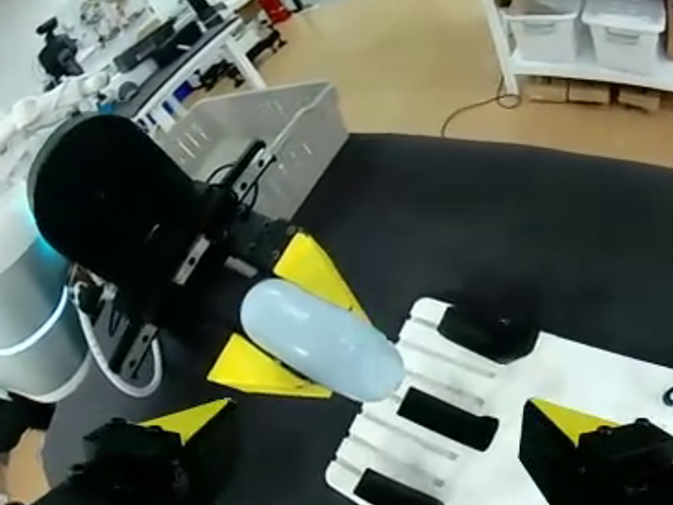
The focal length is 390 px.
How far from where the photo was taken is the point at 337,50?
2.61 m

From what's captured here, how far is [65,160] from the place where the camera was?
0.13 m

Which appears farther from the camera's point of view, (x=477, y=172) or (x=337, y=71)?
(x=337, y=71)

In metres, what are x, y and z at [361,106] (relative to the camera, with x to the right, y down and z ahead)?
(0.116, -0.780, 1.989)

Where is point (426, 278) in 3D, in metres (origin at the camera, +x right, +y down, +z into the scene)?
(0.072, 0.021, 0.310)

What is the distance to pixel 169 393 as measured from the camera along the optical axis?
0.38 m

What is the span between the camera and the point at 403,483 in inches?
8.57

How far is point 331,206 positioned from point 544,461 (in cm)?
35.6

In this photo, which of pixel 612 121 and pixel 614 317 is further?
pixel 612 121

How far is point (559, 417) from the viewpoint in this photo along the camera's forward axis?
8.1cm

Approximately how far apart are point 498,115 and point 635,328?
4.873ft

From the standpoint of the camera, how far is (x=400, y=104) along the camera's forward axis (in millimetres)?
1829

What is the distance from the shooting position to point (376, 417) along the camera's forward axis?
254mm

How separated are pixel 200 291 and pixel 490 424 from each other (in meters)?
0.17

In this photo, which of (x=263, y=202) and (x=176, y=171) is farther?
(x=263, y=202)

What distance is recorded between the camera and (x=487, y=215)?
314 millimetres

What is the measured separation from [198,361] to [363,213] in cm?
23.0
